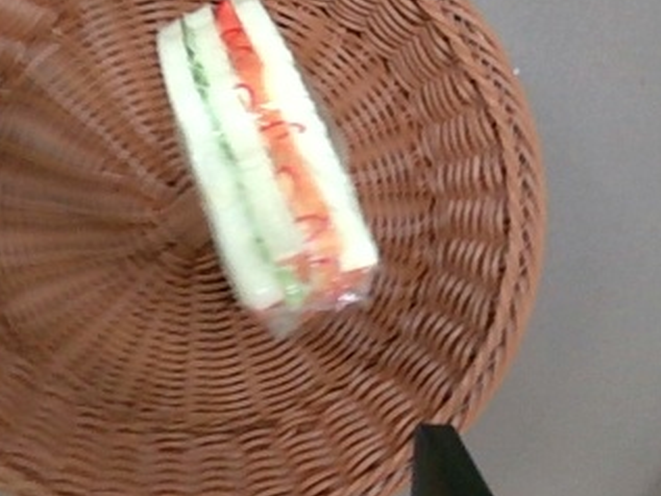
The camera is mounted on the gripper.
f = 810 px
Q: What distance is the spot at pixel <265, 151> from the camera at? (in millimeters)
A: 283 millimeters.
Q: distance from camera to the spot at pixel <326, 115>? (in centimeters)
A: 36.8 centimeters.
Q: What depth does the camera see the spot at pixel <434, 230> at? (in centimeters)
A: 38.8 centimeters.
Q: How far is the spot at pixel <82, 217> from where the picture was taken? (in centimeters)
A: 37.0 centimeters.
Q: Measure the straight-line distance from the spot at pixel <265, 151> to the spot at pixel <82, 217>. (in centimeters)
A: 13.0 centimeters.
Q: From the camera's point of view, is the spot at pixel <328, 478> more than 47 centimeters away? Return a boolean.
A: False
